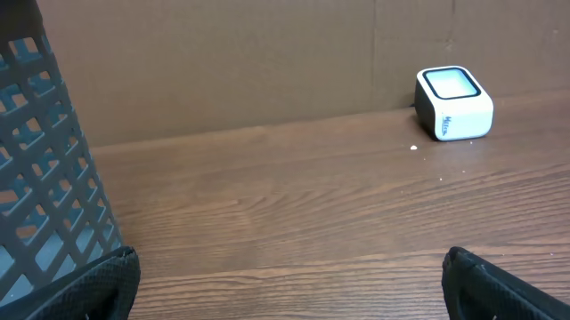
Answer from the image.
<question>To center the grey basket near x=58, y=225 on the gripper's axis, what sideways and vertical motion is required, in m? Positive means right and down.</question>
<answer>(-0.157, 0.054)</answer>
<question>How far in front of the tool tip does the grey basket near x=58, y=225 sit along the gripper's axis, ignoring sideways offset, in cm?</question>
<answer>8.6</answer>
